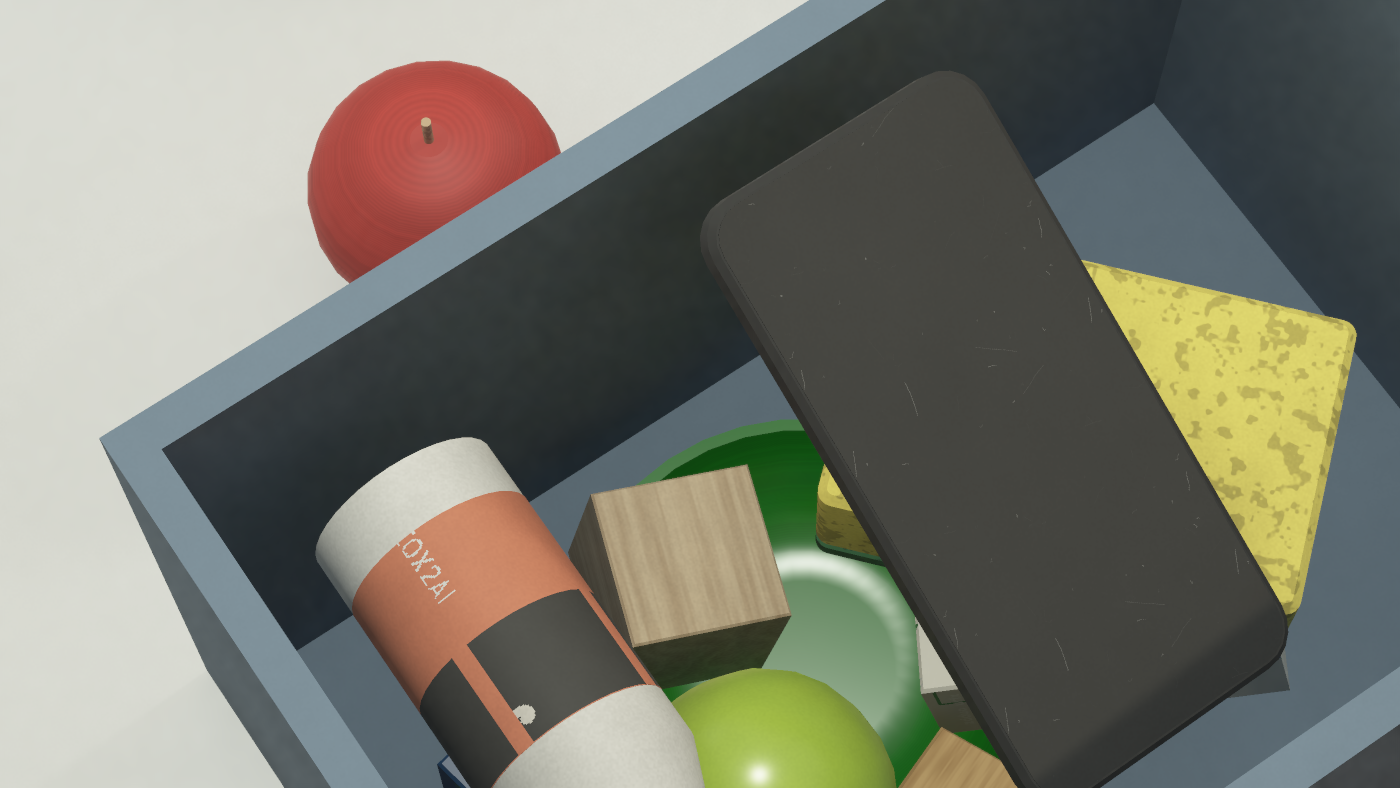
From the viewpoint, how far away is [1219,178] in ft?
3.06

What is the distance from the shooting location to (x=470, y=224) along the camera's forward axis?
2.459 feet

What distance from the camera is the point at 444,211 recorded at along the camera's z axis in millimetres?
874

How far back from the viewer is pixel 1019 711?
743mm

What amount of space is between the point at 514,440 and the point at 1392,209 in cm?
21.8

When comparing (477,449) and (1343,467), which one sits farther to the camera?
(1343,467)

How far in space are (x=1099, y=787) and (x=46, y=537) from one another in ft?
0.98

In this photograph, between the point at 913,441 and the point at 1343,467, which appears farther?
the point at 1343,467

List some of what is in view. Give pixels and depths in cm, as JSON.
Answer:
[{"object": "phone", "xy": [995, 435], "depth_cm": 74.6}]

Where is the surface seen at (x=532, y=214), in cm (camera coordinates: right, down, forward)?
(-3.6, -3.8, 75.0)

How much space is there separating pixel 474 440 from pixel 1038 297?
0.406 ft

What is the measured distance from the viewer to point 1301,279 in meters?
0.92

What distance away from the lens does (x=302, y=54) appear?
952 millimetres

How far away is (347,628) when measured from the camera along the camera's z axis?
89.2cm

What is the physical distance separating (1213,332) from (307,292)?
258mm

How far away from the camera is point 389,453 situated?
81.4 centimetres

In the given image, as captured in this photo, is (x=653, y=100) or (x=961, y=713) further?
(x=961, y=713)

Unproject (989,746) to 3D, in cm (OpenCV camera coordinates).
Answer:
(7.1, 8.6, 86.2)
